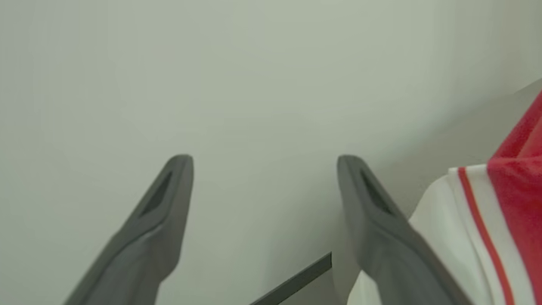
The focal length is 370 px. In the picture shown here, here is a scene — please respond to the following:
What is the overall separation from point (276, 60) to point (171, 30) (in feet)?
0.730

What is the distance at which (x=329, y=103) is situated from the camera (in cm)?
86.2

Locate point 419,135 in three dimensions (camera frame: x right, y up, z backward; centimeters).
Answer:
(45.1, 5.1, -110.9)

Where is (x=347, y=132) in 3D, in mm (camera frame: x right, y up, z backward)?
(191, 50, -922)

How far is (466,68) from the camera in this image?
1.169 meters

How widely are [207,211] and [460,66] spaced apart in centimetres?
92.1

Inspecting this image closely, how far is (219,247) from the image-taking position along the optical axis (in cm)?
78.9

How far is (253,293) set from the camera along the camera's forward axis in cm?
88.2

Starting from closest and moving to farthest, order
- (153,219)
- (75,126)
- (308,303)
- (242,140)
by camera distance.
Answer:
1. (153,219)
2. (75,126)
3. (242,140)
4. (308,303)

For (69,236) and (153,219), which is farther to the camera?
(69,236)

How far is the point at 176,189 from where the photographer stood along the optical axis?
9.3 cm

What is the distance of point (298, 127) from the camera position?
83.0cm

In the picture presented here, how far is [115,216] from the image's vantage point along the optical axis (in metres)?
0.633

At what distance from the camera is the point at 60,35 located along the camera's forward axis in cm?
52.8

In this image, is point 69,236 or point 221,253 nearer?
point 69,236

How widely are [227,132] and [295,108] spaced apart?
0.174 m

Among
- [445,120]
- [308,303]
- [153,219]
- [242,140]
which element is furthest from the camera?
[445,120]

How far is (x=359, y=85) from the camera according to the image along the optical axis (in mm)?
905

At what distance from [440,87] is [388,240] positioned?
116.2 centimetres

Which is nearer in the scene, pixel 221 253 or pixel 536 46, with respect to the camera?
pixel 221 253

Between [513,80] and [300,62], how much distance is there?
1068 millimetres

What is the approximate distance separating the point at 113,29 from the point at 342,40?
0.498m

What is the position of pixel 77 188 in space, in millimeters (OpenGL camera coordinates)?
(-313, -59, -595)
